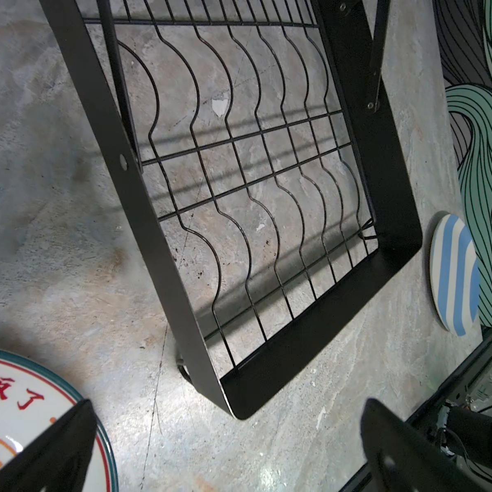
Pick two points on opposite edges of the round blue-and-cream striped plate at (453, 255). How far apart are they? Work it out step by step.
Actual size: about 19.6 cm
Opposite edges: (454, 215), (454, 332)
Size in pixels = 332 - 215 = 117 px
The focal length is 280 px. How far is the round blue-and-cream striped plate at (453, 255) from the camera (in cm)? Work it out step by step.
Distance = focal length * actual size / size in pixels = 280 * 19.6 / 117 = 46.9 cm
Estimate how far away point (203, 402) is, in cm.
22.5
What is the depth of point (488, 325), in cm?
60.6
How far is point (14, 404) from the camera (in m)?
0.16
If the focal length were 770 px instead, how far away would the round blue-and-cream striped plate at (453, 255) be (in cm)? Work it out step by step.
Distance = focal length * actual size / size in pixels = 770 * 19.6 / 117 = 129.0 cm
